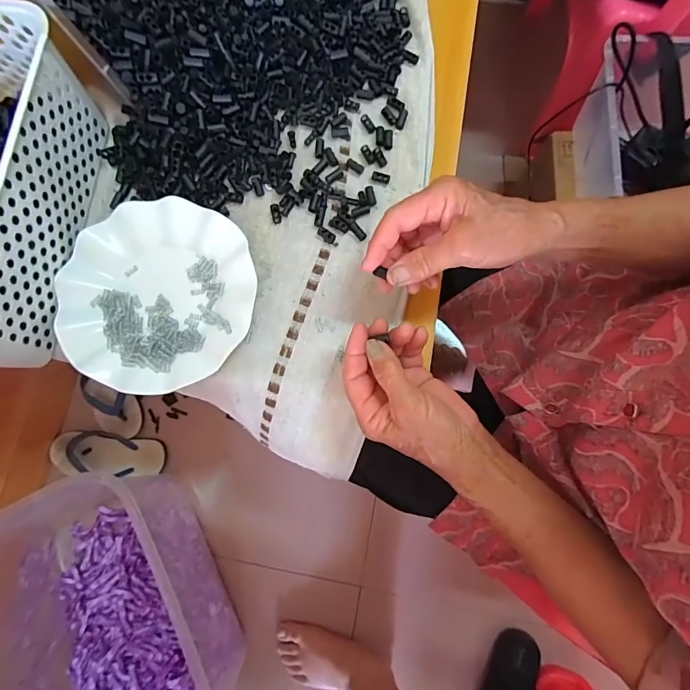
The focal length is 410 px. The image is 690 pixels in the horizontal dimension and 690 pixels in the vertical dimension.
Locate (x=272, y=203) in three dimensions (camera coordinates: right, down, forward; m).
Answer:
(-0.073, -0.144, 0.414)

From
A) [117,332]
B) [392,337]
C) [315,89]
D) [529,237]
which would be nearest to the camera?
[529,237]

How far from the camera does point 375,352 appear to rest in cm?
32.7

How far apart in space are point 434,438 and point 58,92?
431mm

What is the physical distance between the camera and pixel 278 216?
16.15 inches

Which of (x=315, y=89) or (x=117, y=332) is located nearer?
(x=117, y=332)

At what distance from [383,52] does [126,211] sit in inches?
12.24

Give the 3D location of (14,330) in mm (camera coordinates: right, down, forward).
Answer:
(-275, -12, 340)

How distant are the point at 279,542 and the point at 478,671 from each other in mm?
442

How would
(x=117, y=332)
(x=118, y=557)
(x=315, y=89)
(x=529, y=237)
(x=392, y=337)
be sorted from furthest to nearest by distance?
(x=118, y=557) → (x=315, y=89) → (x=117, y=332) → (x=392, y=337) → (x=529, y=237)

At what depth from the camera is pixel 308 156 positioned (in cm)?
42.3

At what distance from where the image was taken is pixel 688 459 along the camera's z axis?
0.851 ft

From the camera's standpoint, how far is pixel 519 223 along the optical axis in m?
0.29

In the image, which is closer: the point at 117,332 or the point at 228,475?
the point at 117,332

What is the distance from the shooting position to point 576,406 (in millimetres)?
327

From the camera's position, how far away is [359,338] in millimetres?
333

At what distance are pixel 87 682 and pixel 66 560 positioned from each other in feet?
0.69

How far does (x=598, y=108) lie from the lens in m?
0.64

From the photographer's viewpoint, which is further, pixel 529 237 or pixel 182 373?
pixel 182 373

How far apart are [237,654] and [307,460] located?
56.1 cm

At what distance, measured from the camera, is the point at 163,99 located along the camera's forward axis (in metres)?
0.38

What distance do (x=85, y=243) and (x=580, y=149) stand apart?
2.478 ft

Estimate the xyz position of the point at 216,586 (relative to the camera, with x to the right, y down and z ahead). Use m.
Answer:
(-0.245, 0.459, 0.778)
